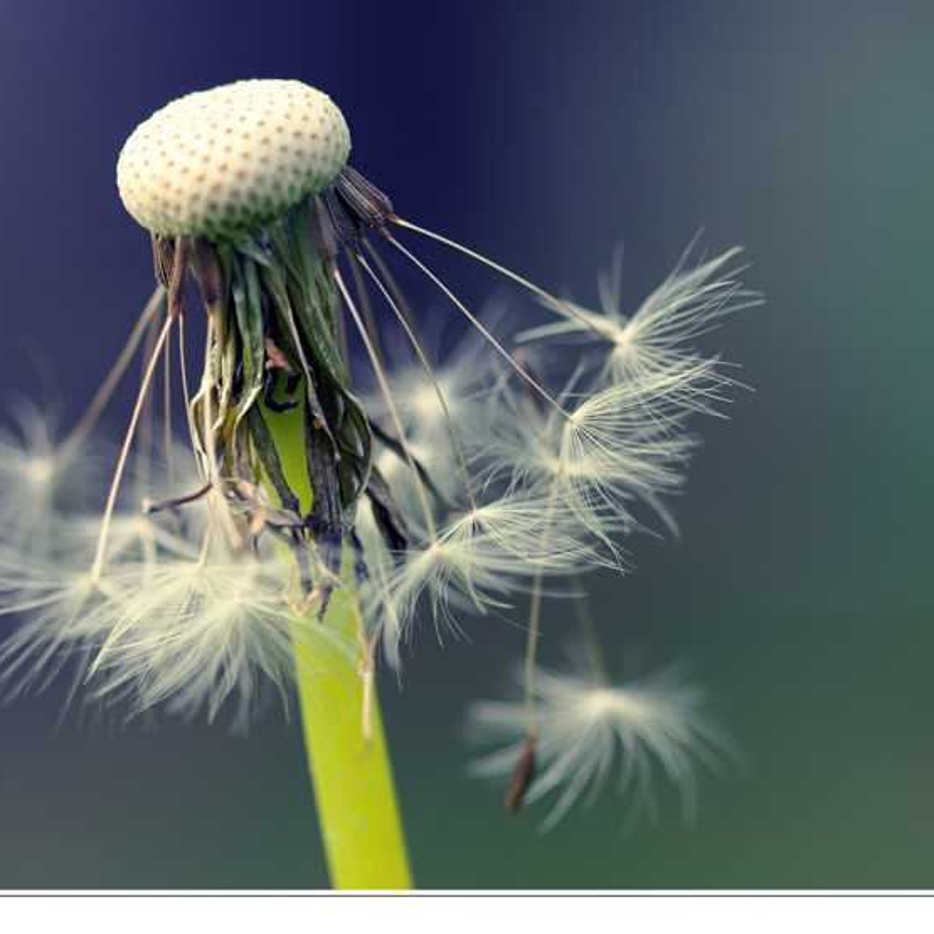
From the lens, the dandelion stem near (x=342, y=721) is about 63 millimetres away.
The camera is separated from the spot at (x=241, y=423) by 59 millimetres.
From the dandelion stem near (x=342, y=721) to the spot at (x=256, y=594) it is 8 millimetres.
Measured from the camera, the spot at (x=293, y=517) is 60 millimetres away.
